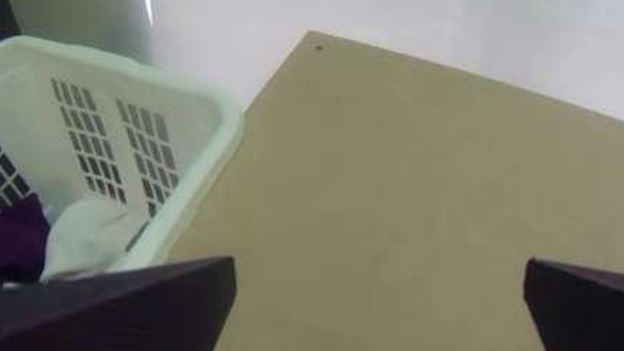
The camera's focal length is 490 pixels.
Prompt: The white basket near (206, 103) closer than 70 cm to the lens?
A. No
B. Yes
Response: B

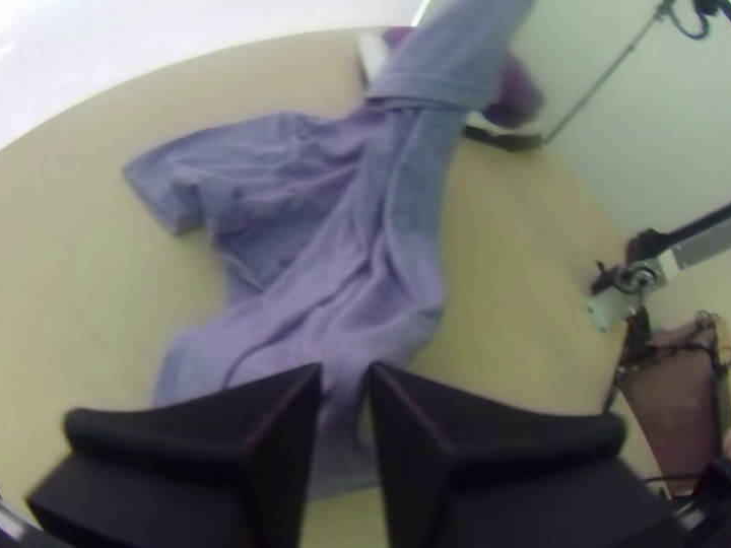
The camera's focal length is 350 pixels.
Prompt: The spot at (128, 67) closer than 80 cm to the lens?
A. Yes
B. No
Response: A

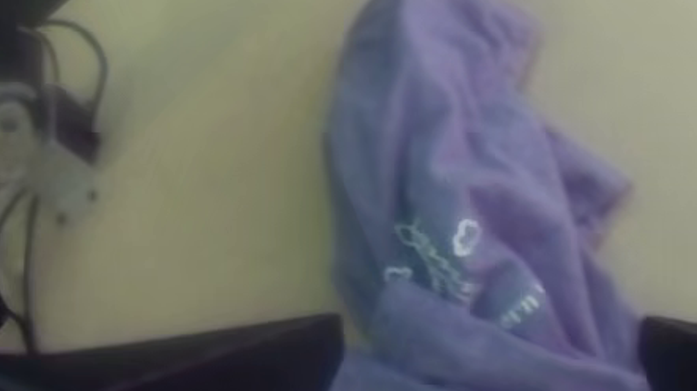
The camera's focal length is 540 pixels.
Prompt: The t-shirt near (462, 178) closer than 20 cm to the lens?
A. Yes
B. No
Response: B

